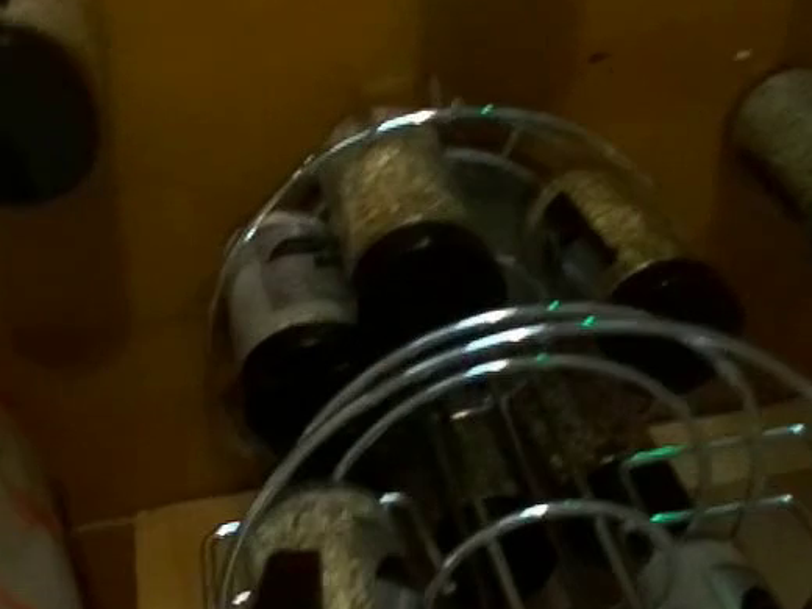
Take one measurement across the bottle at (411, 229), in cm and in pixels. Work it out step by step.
Real size ≈ 3.6 cm
Endpoints: (343, 257), (464, 209)
Size in the image = sqrt((464 - 343)^2 + (257 - 209)^2) = 130 px
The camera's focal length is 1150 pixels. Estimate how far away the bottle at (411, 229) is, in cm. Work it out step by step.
Distance = focal length * real size / size in the image = 1150 * 3.6 / 130 = 31.8 cm
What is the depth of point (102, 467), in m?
0.467
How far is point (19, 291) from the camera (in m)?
0.411
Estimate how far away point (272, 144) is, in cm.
39.4
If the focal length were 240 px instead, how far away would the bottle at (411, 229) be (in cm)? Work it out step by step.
Distance = focal length * real size / size in the image = 240 * 3.6 / 130 = 6.6 cm
